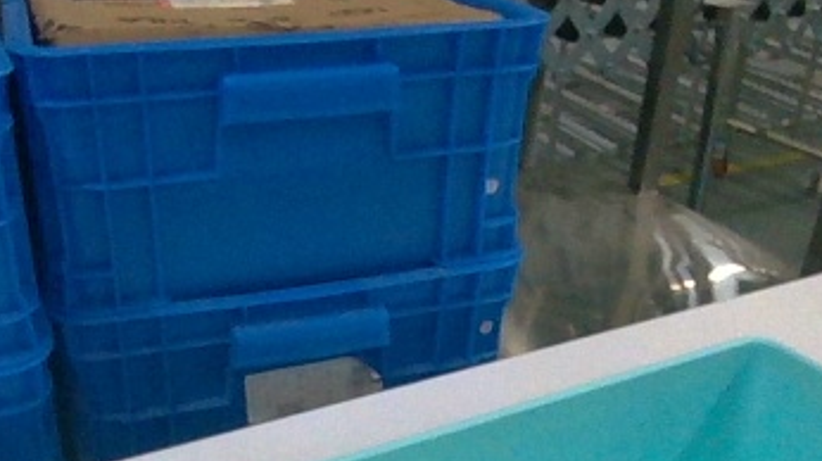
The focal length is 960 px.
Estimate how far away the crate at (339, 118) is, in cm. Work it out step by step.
Real size ~ 30.6 cm
Opposite edges: (32, 157), (525, 95)
Size in the image = sqrt((525 - 32)**2 + (157 - 95)**2) = 497 px
Distance = focal length * real size / size in the image = 960 * 30.6 / 497 = 59.1 cm
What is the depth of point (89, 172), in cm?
53.8
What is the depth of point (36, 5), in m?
0.621
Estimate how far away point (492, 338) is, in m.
0.696
